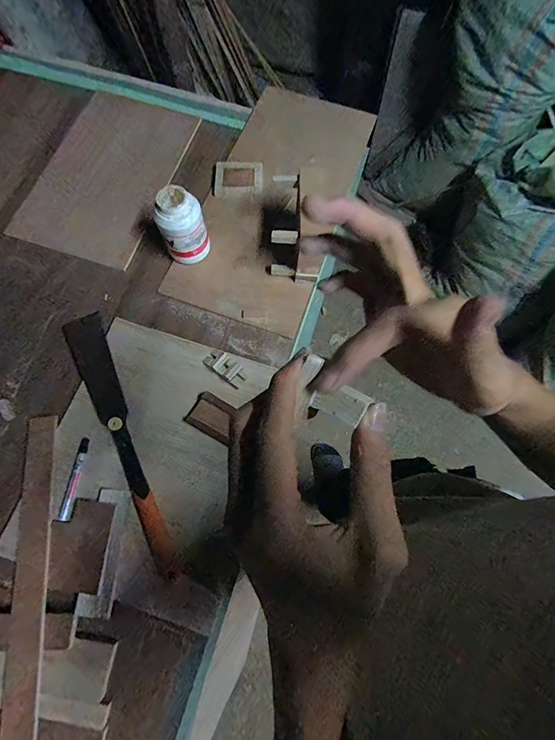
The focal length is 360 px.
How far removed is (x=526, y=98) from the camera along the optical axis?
122.9 centimetres

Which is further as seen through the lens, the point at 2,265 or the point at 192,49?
the point at 192,49

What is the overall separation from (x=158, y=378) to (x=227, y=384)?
142 millimetres

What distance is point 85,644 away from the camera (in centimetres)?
60.9

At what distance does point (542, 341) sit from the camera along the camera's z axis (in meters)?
1.29

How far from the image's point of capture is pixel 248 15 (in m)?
1.89

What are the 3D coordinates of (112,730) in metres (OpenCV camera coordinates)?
(-0.269, 0.588, 0.589)

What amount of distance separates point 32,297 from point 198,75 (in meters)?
1.48

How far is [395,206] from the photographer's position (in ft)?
5.83

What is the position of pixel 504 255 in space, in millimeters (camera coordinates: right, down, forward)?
(783, -394, 1243)

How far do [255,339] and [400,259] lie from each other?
60.0 cm

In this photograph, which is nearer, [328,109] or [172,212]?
[172,212]

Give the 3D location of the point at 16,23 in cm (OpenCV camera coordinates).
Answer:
(-109.4, -145.4, 151.4)

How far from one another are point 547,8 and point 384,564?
1587mm

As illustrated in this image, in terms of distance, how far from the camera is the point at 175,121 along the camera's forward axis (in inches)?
39.24

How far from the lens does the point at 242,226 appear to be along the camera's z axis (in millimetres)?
858

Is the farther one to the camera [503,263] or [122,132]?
[503,263]

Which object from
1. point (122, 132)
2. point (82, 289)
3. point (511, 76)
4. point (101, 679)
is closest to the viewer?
point (101, 679)

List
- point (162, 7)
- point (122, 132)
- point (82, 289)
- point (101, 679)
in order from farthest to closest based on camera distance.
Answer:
point (162, 7) → point (122, 132) → point (82, 289) → point (101, 679)

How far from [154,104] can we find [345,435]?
1.18 metres

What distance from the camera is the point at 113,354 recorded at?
75.2 cm

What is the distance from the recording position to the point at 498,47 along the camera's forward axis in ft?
3.75

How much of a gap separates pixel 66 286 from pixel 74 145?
0.41m
